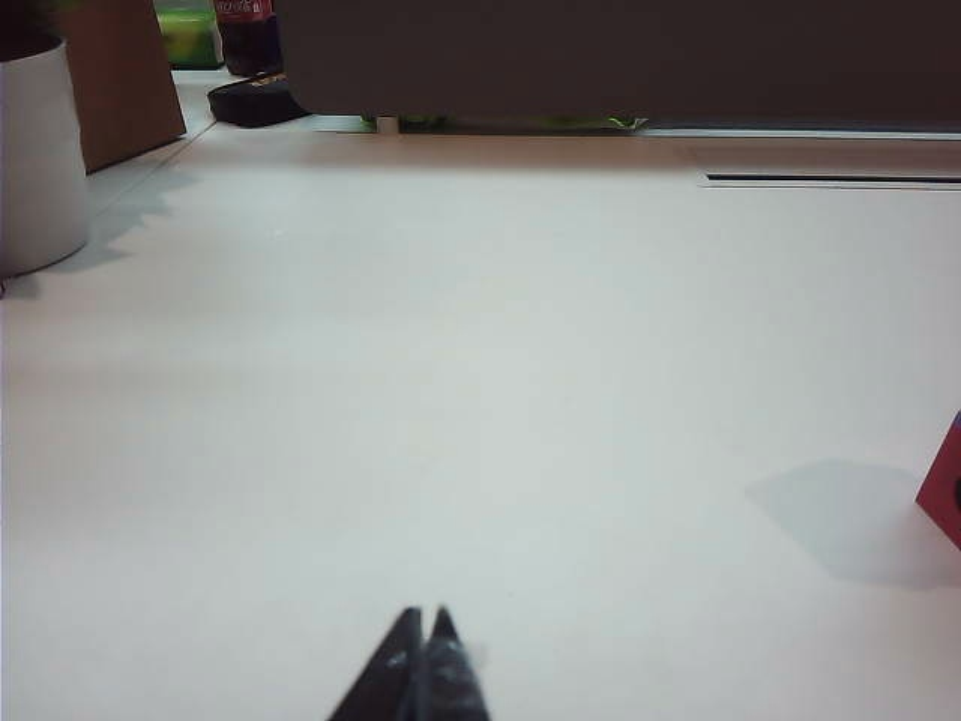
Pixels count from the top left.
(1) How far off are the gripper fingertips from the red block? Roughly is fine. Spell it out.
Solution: two hundred eighty-two millimetres
